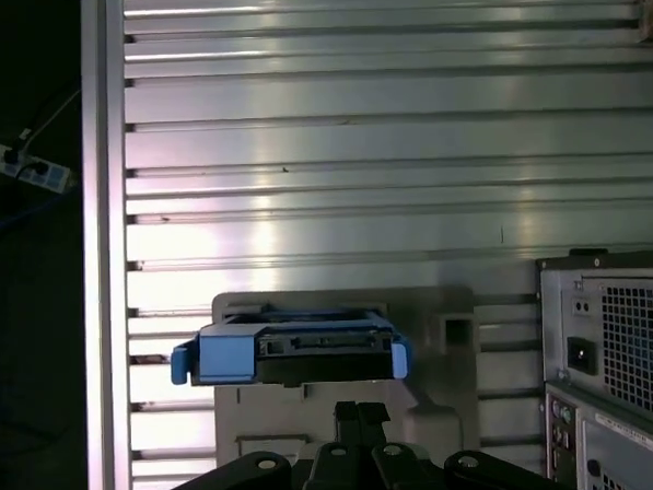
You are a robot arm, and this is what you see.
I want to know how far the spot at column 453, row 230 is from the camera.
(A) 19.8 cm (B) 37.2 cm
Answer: B
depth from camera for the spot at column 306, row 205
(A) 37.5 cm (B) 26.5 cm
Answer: A
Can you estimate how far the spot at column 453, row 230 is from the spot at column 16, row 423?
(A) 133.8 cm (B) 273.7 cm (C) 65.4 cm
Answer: A
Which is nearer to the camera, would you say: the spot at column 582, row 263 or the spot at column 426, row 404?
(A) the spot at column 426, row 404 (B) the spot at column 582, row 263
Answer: A
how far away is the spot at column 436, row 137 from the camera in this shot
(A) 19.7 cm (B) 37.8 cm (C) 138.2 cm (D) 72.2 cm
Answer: B
